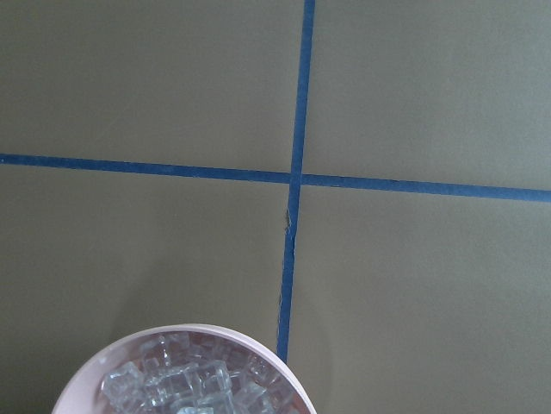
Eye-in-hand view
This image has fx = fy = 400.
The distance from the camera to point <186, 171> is 378 mm.
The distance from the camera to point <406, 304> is 355 mm.
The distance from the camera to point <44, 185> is 389 mm.
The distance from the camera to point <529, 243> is 350 mm.
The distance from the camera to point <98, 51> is 391 mm.
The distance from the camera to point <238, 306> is 367 mm.
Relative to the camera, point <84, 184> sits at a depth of 385 mm.
